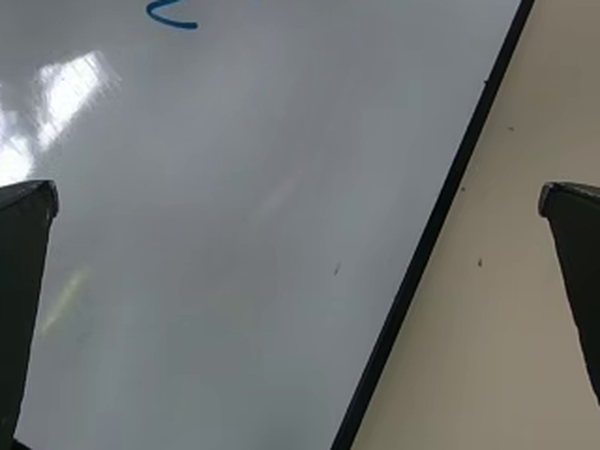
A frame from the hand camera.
viewer distance to pixel x=21, y=192 = 0.092 metres
shallower of pixel x=576, y=287 and pixel x=359, y=36 = Pixel x=576, y=287
greater camera distance (pixel x=180, y=36, pixel x=469, y=126) = Pixel x=469, y=126
measured depth of pixel x=394, y=175 = 0.224 metres
distance camera to pixel x=2, y=349 = 0.080 metres
range pixel x=394, y=175 to pixel x=359, y=36 = 0.047 metres
